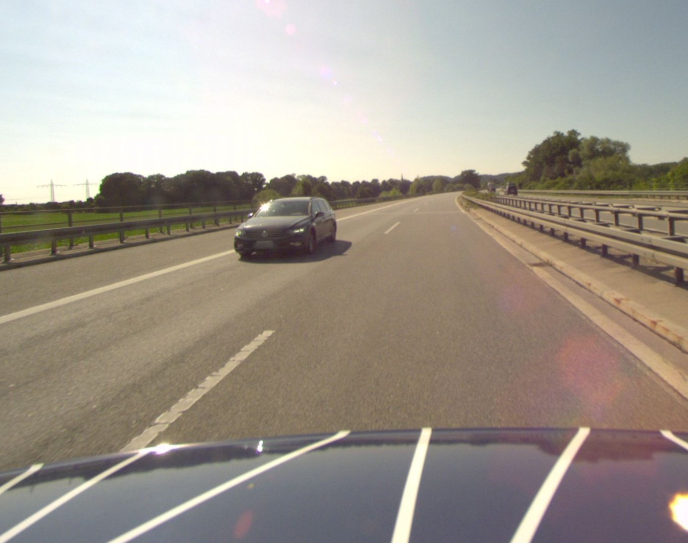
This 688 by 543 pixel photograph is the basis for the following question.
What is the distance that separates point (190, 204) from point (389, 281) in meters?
15.8

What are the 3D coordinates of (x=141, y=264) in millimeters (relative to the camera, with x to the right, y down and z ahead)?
(-4788, -277, 12628)

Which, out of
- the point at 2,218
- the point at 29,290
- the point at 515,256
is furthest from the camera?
the point at 2,218

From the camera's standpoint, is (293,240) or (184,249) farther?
(184,249)

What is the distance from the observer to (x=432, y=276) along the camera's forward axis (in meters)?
8.90

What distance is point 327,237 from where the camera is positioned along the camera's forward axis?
14067 millimetres

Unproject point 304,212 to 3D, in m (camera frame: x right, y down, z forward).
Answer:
(-1.02, -1.69, 13.44)

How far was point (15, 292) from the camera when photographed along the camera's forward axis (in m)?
9.67

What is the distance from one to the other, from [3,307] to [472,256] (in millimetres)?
8774

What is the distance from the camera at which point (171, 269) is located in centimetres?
1131

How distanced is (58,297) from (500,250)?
9409mm

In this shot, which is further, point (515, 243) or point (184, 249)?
point (184, 249)

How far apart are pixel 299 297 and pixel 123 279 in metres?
4.54

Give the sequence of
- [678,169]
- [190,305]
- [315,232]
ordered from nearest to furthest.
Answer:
[190,305] < [315,232] < [678,169]

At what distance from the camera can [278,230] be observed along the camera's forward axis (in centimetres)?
1165

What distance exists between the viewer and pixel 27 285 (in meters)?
10.4

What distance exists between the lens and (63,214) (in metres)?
15.5

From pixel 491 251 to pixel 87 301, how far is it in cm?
871

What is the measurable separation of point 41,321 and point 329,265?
5.14 metres

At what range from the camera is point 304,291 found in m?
8.26

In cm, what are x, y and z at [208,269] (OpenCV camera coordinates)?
(-292, -12, 1138)

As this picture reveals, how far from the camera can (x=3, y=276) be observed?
1160 cm

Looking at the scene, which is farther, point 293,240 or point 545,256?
point 293,240
